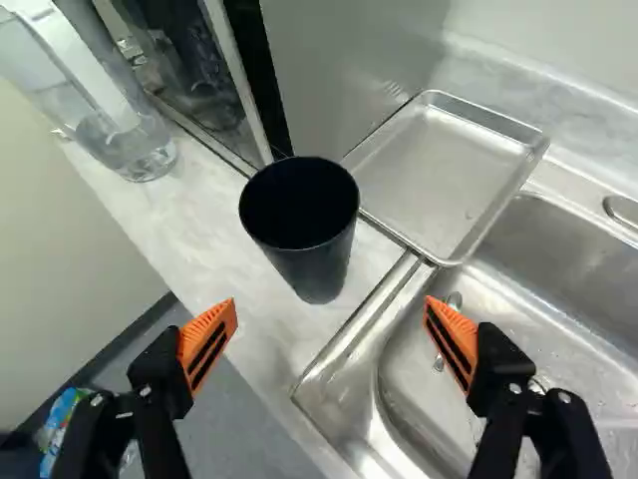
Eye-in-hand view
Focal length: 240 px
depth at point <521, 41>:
14 inches
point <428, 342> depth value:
18 inches
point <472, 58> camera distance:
16 inches
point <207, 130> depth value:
17 inches
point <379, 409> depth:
10 inches
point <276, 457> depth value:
33 inches
